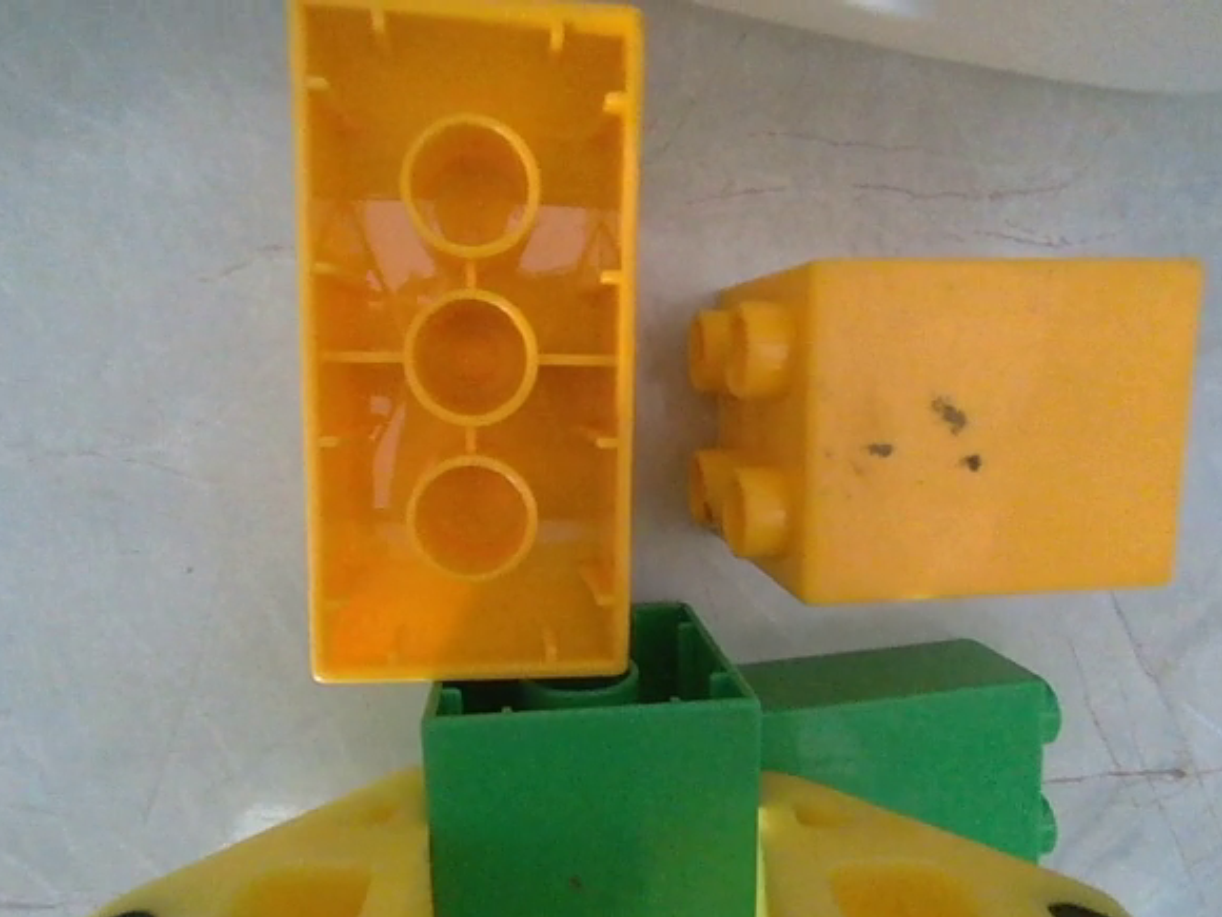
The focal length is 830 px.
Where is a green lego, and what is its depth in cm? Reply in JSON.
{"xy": [595, 802], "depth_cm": 7.7}
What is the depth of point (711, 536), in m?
0.107
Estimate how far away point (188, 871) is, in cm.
6.8
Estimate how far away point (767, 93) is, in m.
0.099
